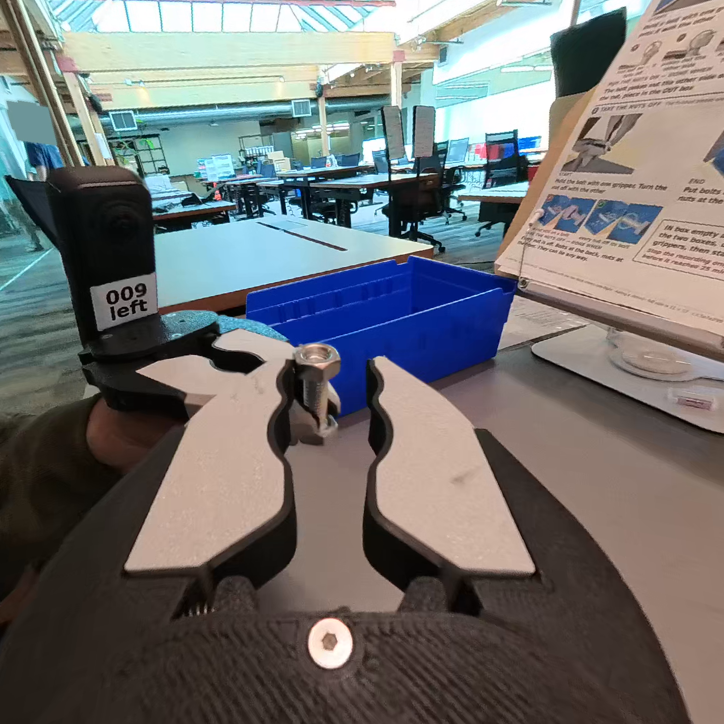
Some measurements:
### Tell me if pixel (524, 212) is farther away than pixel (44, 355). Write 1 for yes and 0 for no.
0

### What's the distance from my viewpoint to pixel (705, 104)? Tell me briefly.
In this image, the depth of pixel (705, 104) is roughly 362 mm.

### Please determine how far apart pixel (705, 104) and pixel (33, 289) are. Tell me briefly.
The direct distance between pixel (705, 104) and pixel (33, 289) works out to 5445 mm.

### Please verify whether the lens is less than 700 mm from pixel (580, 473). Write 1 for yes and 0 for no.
1

